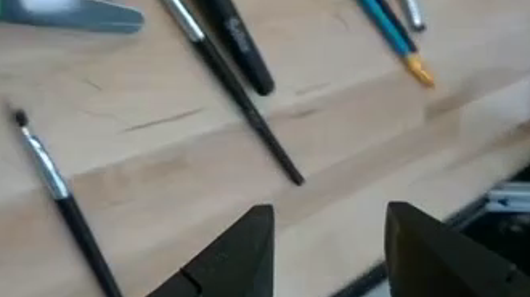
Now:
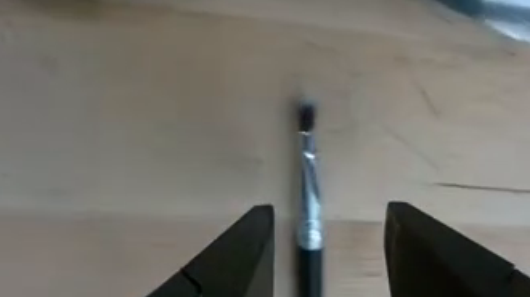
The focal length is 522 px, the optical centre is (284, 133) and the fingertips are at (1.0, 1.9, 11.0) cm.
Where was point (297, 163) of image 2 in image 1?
[28, 149]
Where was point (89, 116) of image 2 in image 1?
out of view
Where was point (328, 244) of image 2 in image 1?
[74, 192]
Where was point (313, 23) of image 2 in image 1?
out of view
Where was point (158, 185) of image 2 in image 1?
out of view
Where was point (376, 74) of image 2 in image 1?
[50, 80]
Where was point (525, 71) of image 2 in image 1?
[142, 48]
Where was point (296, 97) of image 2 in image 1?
[6, 108]
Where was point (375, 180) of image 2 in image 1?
[85, 142]
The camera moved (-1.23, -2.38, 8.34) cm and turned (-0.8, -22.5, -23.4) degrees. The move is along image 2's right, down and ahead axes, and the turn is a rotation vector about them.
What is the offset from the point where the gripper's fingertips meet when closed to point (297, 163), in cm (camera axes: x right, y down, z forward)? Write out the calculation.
In image 1: (28, 149)
Lens distortion: small
With the camera's turn undone = (28, 149) rotated by (0.8, 22.5, 23.4) degrees = (260, 87)
Parallax in y = 87 − 163 = -76 px
Pixels from centre = 87 − 133 = -46 px
Depth = (focal length × move down − pixels from centre × move ahead) ÷ parallax = (522 × (-2.38) − (-46) × 8.34) ÷ (-76) = (-1242.36 − (-383.64)) ÷ (-76) = -858.72 ÷ (-76) = 11.3 cm
Right of the camera = (x − centre x) × depth ÷ focal length = (297 − 284) × 11.3 ÷ 522 = 0.3 cm
Down from the camera = (y − centre y) × depth ÷ focal length = (163 − 133) × 11.3 ÷ 522 = 0.6 cm
From the fingertips = (right, down, depth) − fingertips = (0.3, 0.6, 11.3) − (1.0, 1.9, 11.0) = (-0.7, -1.3, 0.3) cm
Between the fingers? maybe
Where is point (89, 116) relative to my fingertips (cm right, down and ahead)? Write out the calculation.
In image 1: out of view, so can't triangulate
Estimated depth ≈ 9.7 cm
Right of the camera = (x − centre x) × depth ÷ focal length = (89 − 284) × 9.7 ÷ 522 = -3.6 cm
Down from the camera = (y − centre y) × depth ÷ focal length = (116 − 133) × 9.7 ÷ 522 = -0.3 cm
From the fingertips = (right, down, depth) − fingertips = (-3.6, -0.3, 9.7) − (1.0, 1.9, 11.0) = (-4.6, -2.2, -1.3) cm
Between the fingers? no
